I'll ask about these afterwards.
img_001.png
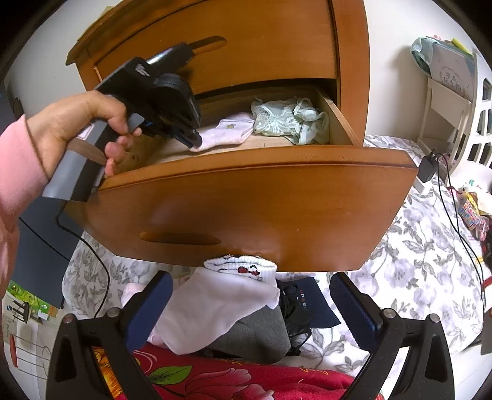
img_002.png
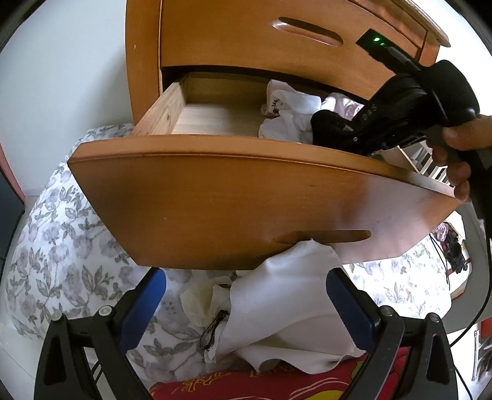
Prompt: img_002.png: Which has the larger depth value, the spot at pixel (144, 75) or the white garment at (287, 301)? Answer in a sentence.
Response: The spot at pixel (144, 75) lies farther out.

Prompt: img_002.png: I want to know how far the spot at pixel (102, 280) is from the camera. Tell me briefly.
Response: Around 26.4 cm.

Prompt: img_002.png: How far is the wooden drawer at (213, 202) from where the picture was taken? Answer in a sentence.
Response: It's 11.5 cm away.

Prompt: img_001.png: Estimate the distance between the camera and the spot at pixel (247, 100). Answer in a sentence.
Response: It's 33.5 cm away.

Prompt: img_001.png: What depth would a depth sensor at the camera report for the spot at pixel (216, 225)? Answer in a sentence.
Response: It's roughly 14.7 cm from the lens.

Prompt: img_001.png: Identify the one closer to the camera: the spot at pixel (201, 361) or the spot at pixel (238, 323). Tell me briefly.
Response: Looks like the spot at pixel (201, 361).

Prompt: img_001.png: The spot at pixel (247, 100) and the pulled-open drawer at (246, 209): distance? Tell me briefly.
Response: Somewhere around 31.1 cm.

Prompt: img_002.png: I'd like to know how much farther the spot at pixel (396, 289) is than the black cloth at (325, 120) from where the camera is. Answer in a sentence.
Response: It's 9.5 cm deeper.

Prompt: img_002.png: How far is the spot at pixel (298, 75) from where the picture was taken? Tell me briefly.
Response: Around 22.9 cm.

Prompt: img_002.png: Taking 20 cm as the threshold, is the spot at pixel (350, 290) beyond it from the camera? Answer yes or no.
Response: No

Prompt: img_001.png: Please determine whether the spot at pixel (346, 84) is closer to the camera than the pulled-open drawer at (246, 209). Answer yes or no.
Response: No

